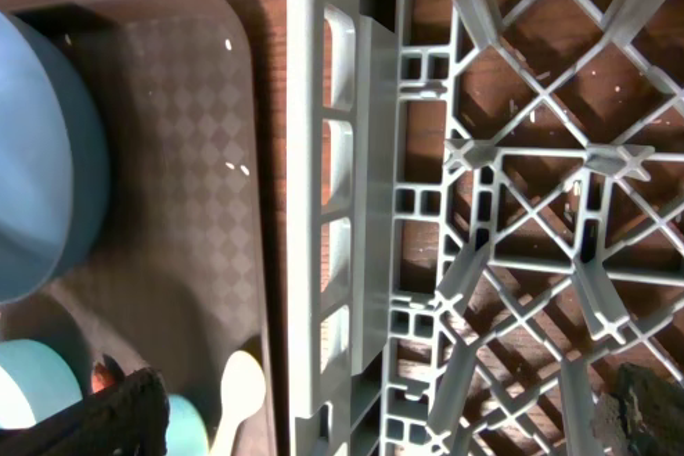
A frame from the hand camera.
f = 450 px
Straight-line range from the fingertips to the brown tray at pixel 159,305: 27.9 centimeters.
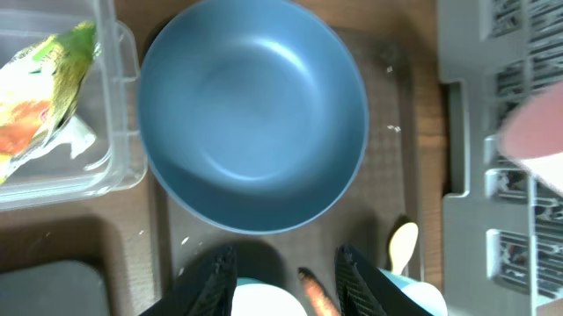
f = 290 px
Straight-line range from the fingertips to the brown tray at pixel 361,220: 25.8 centimeters.
